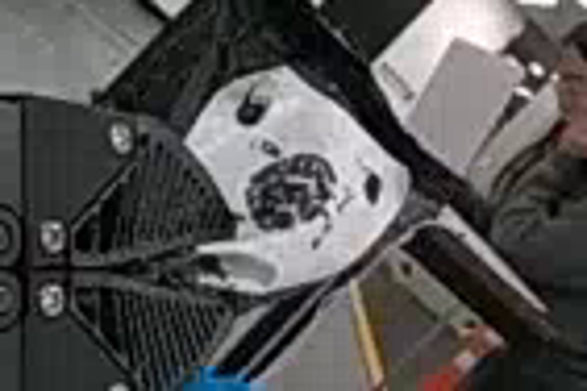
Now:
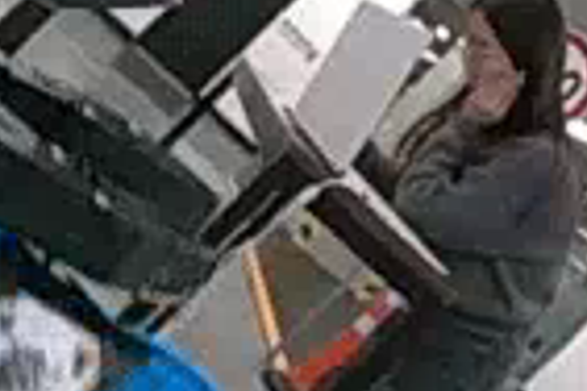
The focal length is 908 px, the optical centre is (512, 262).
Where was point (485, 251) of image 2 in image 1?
[582, 286]
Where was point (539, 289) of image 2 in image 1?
out of view
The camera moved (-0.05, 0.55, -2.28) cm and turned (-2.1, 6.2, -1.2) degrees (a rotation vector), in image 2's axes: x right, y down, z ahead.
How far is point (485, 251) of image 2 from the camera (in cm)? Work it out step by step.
Same point in image 1: (582, 286)
Lens distortion: small
With the camera's turn undone = (582, 286) rotated by (2.1, -6.2, 1.2) degrees = (483, 253)
Disparity in x = 483 - 485 = -2 px, too small to triangulate
Estimated depth ~ 165.2 cm
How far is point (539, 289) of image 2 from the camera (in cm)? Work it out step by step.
Same point in image 1: out of view, so can't triangulate
Estimated depth ~ 170.1 cm
